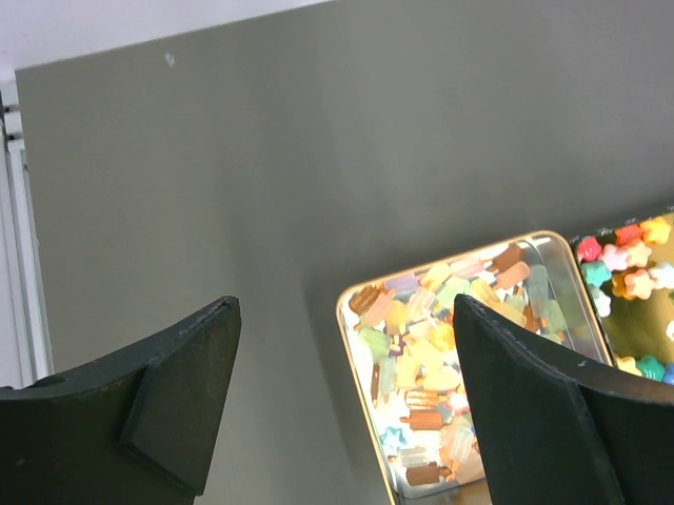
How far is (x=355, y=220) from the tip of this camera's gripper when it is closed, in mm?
221

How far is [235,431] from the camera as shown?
1.145 feet

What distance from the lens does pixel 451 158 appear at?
14.51 inches

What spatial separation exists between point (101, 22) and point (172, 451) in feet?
1.323

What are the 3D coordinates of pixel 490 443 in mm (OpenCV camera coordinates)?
(40, 51, 109)

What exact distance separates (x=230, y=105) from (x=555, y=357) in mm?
365

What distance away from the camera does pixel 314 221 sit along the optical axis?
0.366 metres

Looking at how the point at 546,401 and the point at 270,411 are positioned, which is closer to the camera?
the point at 546,401

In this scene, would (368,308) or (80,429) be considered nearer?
(80,429)

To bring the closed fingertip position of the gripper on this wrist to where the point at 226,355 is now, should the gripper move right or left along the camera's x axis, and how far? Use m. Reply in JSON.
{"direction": "left", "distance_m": 0.038}

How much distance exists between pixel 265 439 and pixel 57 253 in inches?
9.92

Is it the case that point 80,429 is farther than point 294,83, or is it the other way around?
point 294,83

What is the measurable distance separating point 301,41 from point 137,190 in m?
0.207

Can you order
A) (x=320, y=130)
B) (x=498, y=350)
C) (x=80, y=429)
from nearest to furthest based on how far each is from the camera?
(x=80, y=429)
(x=498, y=350)
(x=320, y=130)

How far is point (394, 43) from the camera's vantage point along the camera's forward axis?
0.382 metres

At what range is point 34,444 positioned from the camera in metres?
0.054

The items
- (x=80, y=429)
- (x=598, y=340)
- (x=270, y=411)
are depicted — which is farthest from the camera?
(x=270, y=411)

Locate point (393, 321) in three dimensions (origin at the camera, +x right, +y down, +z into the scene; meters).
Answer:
(0.043, 0.057, 0.345)

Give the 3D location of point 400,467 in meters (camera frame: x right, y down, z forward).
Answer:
(0.048, 0.176, 0.335)

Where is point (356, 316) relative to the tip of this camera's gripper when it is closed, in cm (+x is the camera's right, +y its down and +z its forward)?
(1.1, 3.4, 19.8)

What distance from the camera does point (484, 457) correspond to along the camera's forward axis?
11.3 cm

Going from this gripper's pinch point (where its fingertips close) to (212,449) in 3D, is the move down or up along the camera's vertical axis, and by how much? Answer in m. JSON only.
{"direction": "down", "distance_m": 0.038}

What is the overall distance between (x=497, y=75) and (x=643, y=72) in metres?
0.133

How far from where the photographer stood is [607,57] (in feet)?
1.229

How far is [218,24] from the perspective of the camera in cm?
38.9

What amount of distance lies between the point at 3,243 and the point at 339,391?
345 mm

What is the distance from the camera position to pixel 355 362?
1.126 ft
